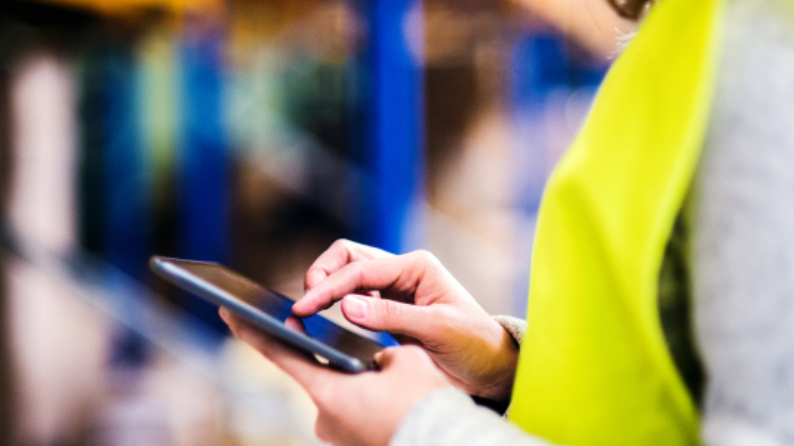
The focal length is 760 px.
nearest pick (the tablet at (271, 313), the spot at pixel (691, 408)) = the spot at pixel (691, 408)
camera depth of the spot at pixel (710, 243) = 39.2 centimeters
depth reading for the spot at pixel (673, 261) = 44.1 centimeters
